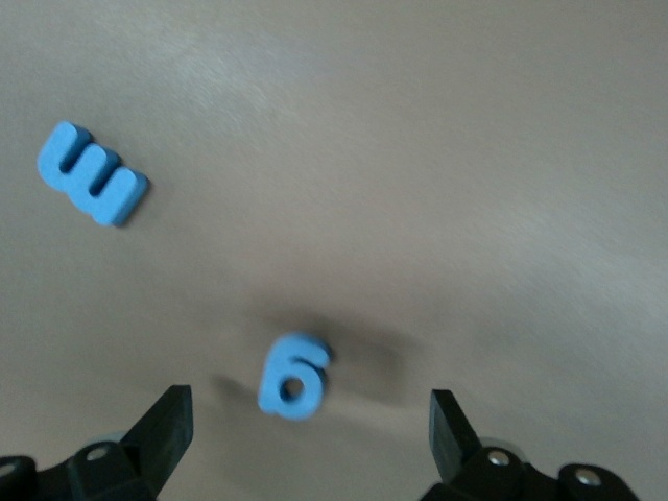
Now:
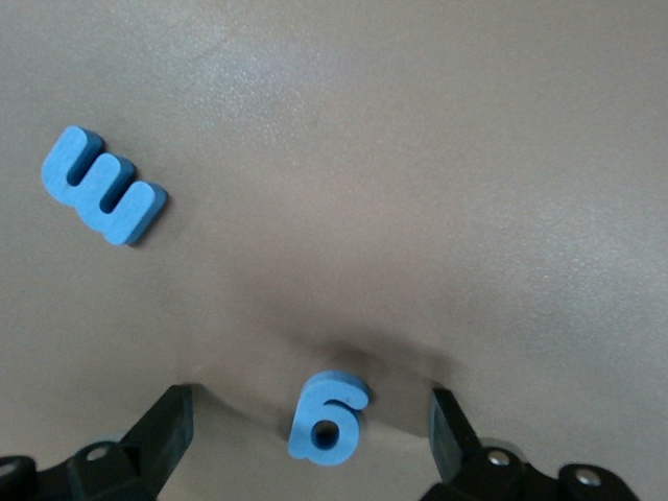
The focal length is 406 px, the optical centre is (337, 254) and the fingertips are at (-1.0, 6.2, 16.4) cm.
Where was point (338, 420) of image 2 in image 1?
[303, 377]
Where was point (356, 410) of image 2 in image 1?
[319, 368]
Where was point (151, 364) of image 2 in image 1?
[138, 333]
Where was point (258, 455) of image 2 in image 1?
[233, 413]
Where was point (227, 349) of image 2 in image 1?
[203, 316]
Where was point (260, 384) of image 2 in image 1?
[234, 349]
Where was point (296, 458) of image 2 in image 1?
[267, 413]
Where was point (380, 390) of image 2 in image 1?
[342, 352]
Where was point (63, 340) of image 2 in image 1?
[58, 314]
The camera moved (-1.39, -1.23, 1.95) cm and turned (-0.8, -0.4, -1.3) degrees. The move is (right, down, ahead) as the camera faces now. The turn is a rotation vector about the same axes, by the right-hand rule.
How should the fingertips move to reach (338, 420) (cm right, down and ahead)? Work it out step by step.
Same point in image 1: (303, 377)
Lens distortion: small
With the camera's turn undone = (303, 377) rotated by (0.8, 0.4, 1.3) degrees = (303, 370)
Shift in y = 370 − 420 = -50 px
Pixels from centre = 370 − 254 = 116 px
Depth = (focal length × move down − pixels from centre × move ahead) ÷ shift = (406 × (-1.23) − 116 × 1.95) ÷ (-50) = (-499.38 − 226.2) ÷ (-50) = -725.58 ÷ (-50) = 14.5 cm
Right of the camera = (x − centre x) × depth ÷ focal length = (338 − 337) × 14.5 ÷ 406 = 0.0 cm
Down from the camera = (y − centre y) × depth ÷ focal length = (420 − 254) × 14.5 ÷ 406 = 5.9 cm
Offset = (right, down, depth) − fingertips = (0.0, 5.9, 14.5) − (-1.0, 6.2, 16.4) = (1.0, -0.3, -1.9) cm
Between the fingers? yes
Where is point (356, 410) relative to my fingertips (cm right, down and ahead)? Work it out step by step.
Same point in image 1: (319, 368)
Lens distortion: small
With the camera's turn undone = (319, 368) rotated by (0.8, 0.4, 1.3) degrees = (319, 361)
Shift in y = 361 − 410 = -49 px
Pixels from centre = 361 − 254 = 107 px
Depth = (focal length × move down − pixels from centre × move ahead) ÷ shift = (406 × (-1.23) − 107 × 1.95) ÷ (-49) = (-499.38 − 208.65) ÷ (-49) = -708.03 ÷ (-49) = 14.4 cm
Right of the camera = (x − centre x) × depth ÷ focal length = (356 − 337) × 14.4 ÷ 406 = 0.7 cm
Down from the camera = (y − centre y) × depth ÷ focal length = (410 − 254) × 14.4 ÷ 406 = 5.5 cm
Offset = (right, down, depth) − fingertips = (0.7, 5.5, 14.4) − (-1.0, 6.2, 16.4) = (1.7, -0.7, -2.0) cm
Between the fingers? yes
